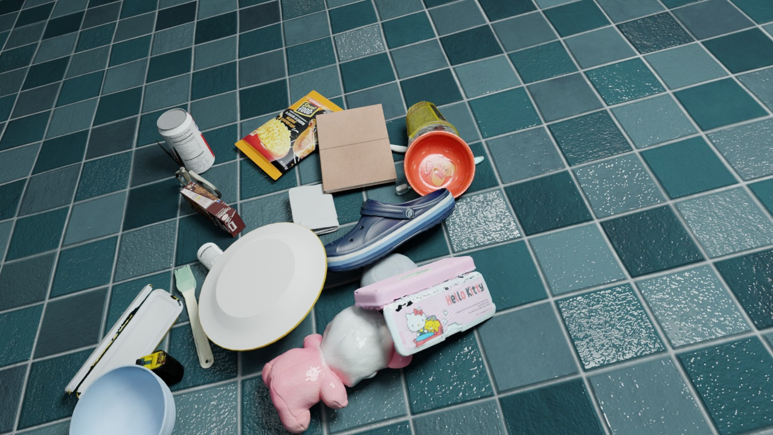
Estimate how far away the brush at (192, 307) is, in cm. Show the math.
Edge pixels: (181, 267), (211, 366)
Physical span across the line of sight ≈ 17.9 cm
Span in pixels = √((211 − 181)² + (366 − 267)²) = 103 px
Focal length ≈ 550 px
Distance from the camera = focal length × physical span ÷ span in pixels = 550 × 17.9 ÷ 103 = 95.6 cm
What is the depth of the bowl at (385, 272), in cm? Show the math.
Edge pixels: (360, 283), (416, 264)
Physical span across the line of sight ≈ 9.8 cm
Span in pixels = √((416 − 360)² + (283 − 264)²) = 59 px
Distance from the camera = focal length × physical span ÷ span in pixels = 550 × 9.8 ÷ 59 = 91.4 cm
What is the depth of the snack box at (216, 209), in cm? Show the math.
Edge pixels: (183, 186), (243, 230)
Physical span across the line of sight ≈ 14.4 cm
Span in pixels = √((243 − 183)² + (230 − 186)²) = 74 px
Distance from the camera = focal length × physical span ÷ span in pixels = 550 × 14.4 ÷ 74 = 107.0 cm
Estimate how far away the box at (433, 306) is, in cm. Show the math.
Edge pixels: (357, 306), (470, 256)
Physical span across the line of sight ≈ 18.5 cm
Span in pixels = √((470 − 357)² + (306 − 256)²) = 124 px
Distance from the camera = focal length × physical span ÷ span in pixels = 550 × 18.5 ÷ 124 = 82.1 cm
